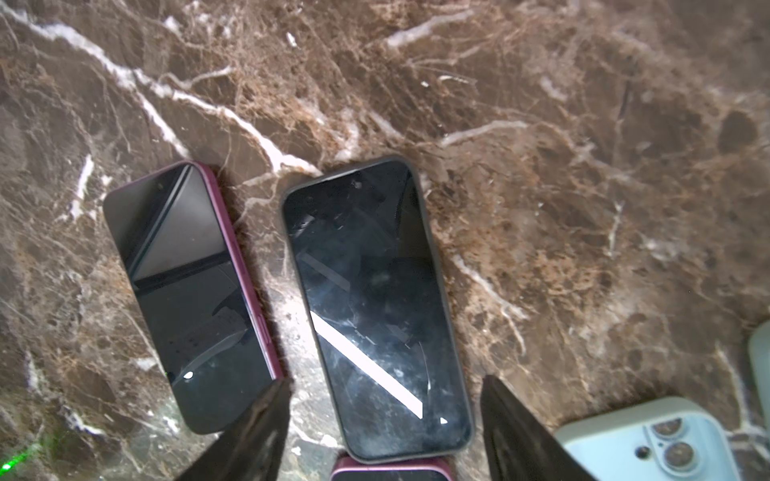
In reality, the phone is 7.4cm wide.
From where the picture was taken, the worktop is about 12.9cm away.
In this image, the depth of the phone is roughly 14.4cm.
